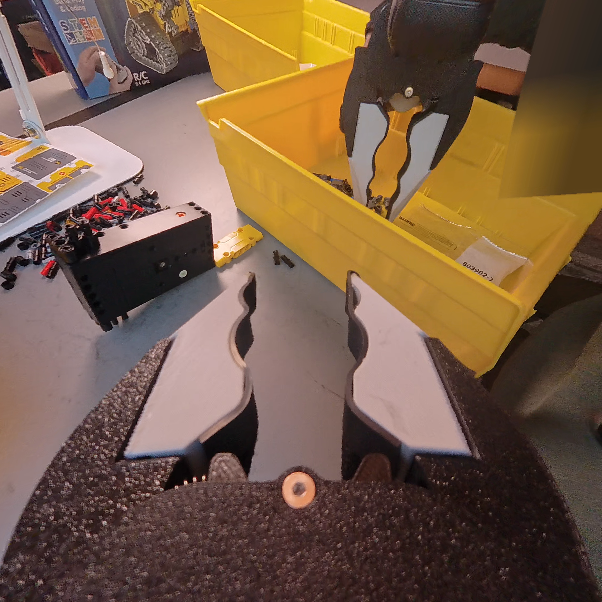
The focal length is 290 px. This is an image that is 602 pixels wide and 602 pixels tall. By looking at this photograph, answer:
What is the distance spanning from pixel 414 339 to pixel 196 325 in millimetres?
73

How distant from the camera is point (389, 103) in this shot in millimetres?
250

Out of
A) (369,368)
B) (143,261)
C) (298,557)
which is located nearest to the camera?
(298,557)

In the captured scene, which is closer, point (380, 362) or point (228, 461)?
point (228, 461)

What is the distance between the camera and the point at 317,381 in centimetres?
21.5

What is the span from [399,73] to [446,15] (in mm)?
91

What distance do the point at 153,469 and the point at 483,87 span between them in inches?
26.07

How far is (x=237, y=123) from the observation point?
27.9 centimetres

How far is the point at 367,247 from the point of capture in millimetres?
193

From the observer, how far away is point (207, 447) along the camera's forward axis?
0.208ft

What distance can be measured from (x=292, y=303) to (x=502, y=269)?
0.19m

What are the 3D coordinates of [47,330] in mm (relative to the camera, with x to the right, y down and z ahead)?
(-200, 24, 232)

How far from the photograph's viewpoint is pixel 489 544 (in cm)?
4.4

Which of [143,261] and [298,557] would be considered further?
[143,261]

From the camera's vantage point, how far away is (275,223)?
276 millimetres

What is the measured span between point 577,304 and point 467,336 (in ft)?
0.42

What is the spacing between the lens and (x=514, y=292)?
0.21 metres

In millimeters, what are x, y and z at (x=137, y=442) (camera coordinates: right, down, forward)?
(-36, 31, 64)

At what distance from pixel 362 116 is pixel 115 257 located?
21.5cm

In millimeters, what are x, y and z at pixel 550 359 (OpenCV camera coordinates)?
(170, 40, 192)

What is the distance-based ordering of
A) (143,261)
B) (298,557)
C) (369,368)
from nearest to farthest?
1. (298,557)
2. (369,368)
3. (143,261)

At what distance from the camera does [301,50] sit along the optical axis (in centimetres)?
56.3
